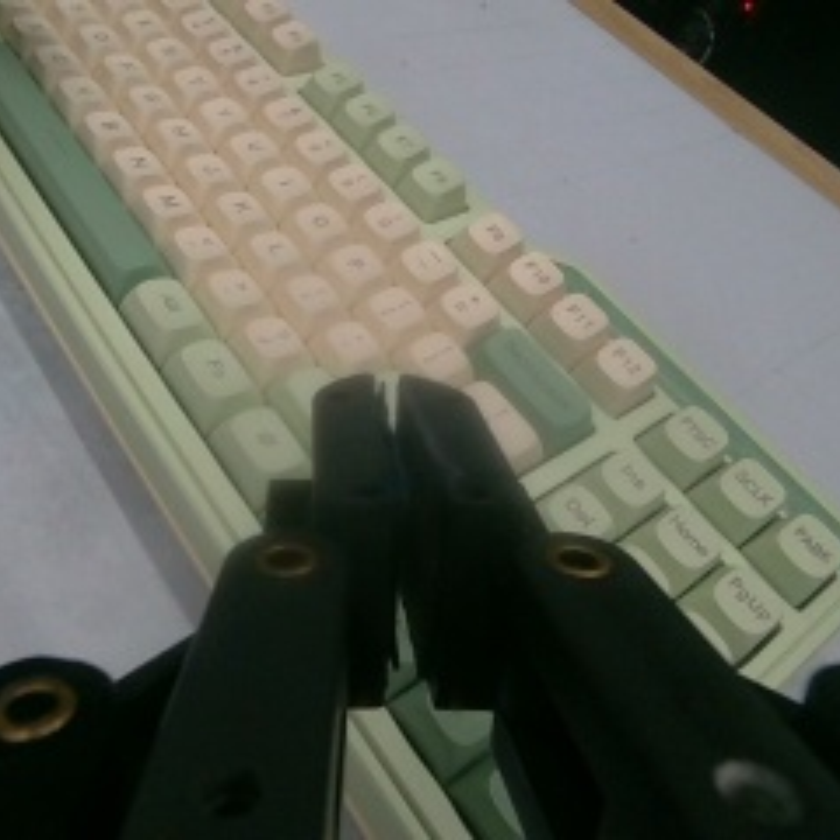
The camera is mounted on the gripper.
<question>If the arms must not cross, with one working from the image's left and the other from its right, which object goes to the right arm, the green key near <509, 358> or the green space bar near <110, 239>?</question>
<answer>the green key</answer>
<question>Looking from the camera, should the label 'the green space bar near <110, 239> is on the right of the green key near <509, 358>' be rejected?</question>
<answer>yes</answer>
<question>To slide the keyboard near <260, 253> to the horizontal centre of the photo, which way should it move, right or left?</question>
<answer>right</answer>
